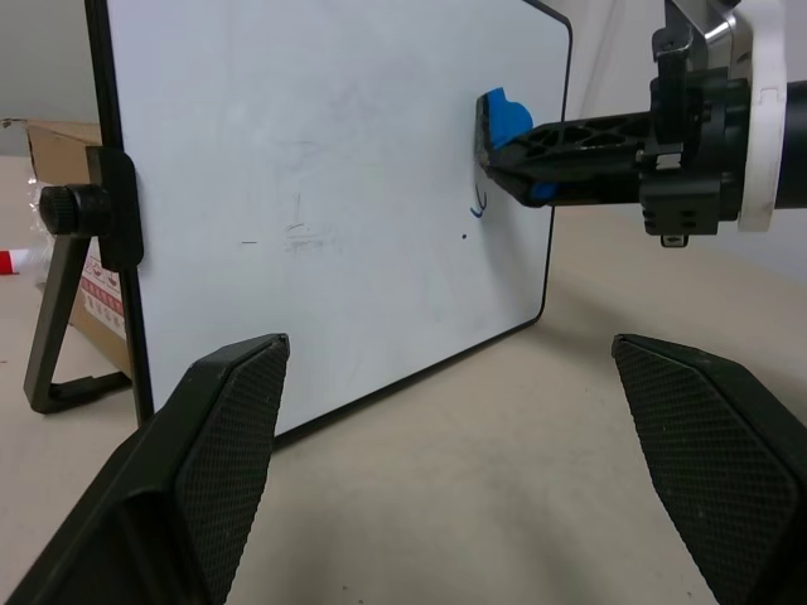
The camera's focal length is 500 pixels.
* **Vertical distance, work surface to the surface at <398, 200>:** 9.8 centimetres
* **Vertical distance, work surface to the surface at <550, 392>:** 0.0 centimetres
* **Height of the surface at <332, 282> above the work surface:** 6.8 centimetres
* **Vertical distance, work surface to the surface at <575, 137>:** 13.4 centimetres
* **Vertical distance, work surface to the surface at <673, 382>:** 10.7 centimetres
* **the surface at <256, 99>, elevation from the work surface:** 13.5 centimetres
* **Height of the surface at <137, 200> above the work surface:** 10.6 centimetres
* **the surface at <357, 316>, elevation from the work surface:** 5.0 centimetres
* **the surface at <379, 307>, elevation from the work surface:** 5.1 centimetres
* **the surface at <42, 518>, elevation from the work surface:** 0.0 centimetres
